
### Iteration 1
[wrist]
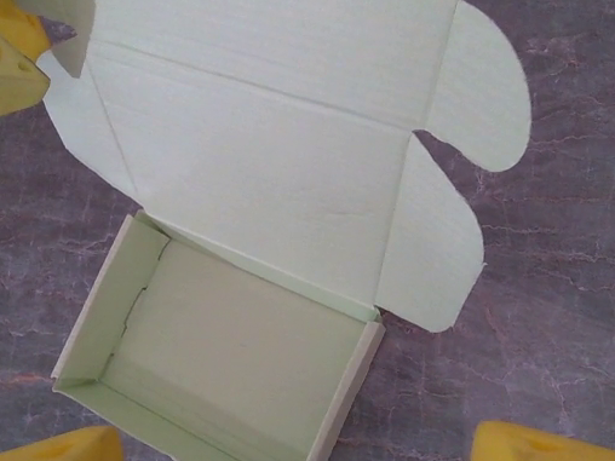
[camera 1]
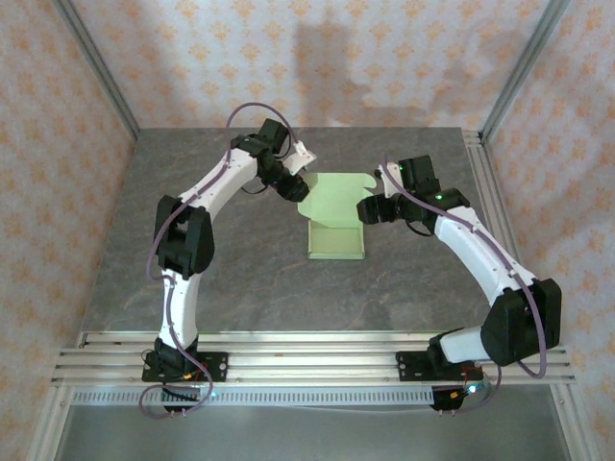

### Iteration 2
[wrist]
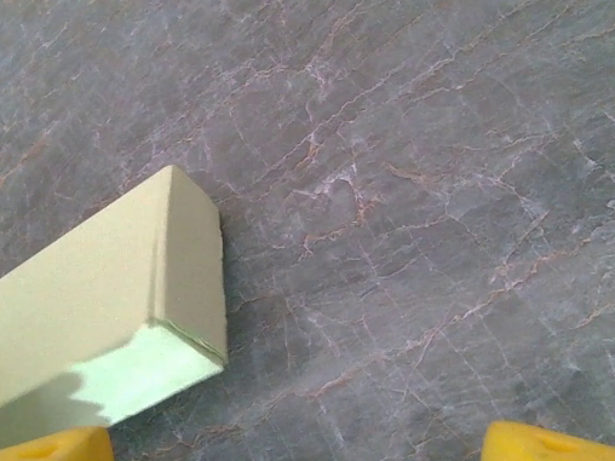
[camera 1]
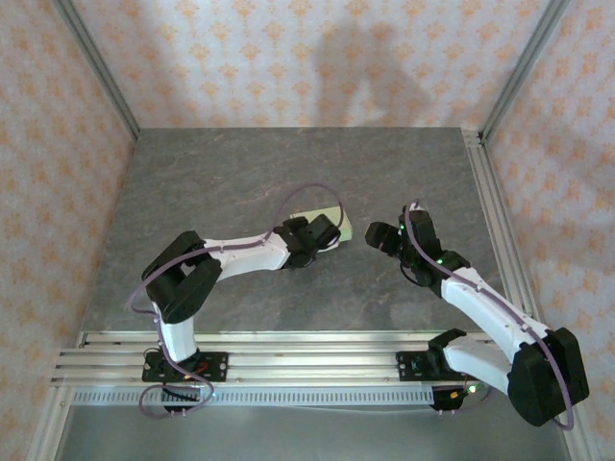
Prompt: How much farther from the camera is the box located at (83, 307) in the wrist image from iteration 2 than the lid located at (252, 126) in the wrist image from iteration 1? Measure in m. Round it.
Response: 0.04

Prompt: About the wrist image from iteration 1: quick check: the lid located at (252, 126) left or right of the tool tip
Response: left

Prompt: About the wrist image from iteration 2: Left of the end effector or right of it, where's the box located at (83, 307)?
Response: left

